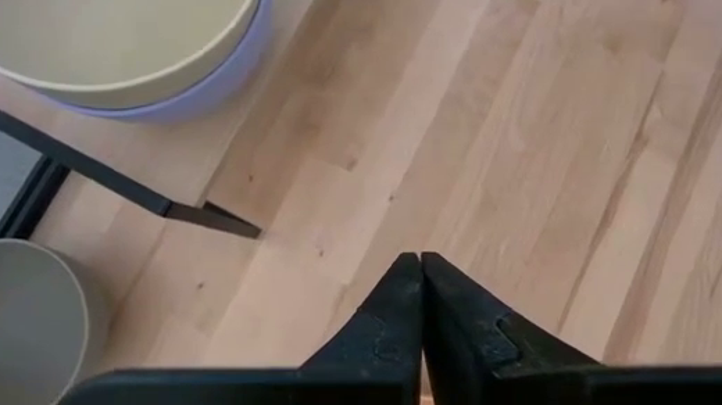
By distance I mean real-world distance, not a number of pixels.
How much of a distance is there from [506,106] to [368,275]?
217mm

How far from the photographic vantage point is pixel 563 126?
1.431 ft

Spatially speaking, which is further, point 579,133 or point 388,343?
point 579,133

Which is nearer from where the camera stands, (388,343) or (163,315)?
(388,343)

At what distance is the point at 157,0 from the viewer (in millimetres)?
265

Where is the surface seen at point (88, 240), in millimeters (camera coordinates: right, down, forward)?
(-264, 37, 449)

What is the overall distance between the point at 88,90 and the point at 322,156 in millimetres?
260

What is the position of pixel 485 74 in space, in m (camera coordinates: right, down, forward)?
(0.127, -0.131, 0.449)

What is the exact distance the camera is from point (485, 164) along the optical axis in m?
0.435

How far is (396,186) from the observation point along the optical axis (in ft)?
1.436

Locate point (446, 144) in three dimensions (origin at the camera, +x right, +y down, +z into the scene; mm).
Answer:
(85, -57, 441)

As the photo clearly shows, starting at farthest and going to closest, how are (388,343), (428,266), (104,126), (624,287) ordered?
(624,287), (104,126), (428,266), (388,343)

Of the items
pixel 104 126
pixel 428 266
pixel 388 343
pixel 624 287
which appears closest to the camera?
pixel 388 343

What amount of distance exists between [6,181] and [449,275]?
521 mm

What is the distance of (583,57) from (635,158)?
0.115 metres

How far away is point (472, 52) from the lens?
0.453 meters

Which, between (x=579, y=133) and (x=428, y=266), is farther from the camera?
(x=579, y=133)

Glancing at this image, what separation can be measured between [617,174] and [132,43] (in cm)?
42.1

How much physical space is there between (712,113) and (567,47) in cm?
15.9

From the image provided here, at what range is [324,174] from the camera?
1.456 ft

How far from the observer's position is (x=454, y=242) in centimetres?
42.6

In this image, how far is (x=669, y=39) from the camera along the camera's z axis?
442mm

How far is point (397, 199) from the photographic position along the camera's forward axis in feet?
1.430
